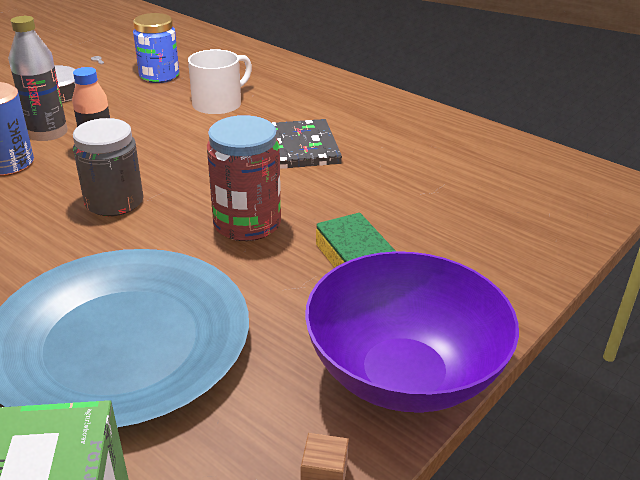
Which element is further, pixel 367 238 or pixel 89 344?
pixel 367 238

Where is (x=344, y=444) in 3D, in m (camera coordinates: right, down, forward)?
(0.020, 0.169, 0.601)

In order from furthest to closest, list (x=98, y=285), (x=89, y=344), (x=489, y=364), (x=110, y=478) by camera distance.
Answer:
(x=98, y=285), (x=89, y=344), (x=489, y=364), (x=110, y=478)

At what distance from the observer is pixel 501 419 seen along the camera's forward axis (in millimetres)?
1698

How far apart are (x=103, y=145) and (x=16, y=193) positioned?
185 millimetres

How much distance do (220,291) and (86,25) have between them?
3.089 ft

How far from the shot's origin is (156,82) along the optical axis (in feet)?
4.15

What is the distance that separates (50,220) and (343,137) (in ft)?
1.46

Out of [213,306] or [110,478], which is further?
[213,306]

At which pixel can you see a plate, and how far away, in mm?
(121, 333), 748 mm

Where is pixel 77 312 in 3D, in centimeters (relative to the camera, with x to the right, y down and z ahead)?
(-25.7, 7.7, 77.4)

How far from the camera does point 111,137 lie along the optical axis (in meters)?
0.88

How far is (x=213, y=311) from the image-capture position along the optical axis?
76.8cm

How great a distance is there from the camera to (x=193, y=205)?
95.3 centimetres

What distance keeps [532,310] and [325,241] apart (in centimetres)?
24.5

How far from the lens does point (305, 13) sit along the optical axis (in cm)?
399.9

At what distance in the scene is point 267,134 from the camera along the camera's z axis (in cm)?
83.4

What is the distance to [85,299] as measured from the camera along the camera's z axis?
2.590 feet
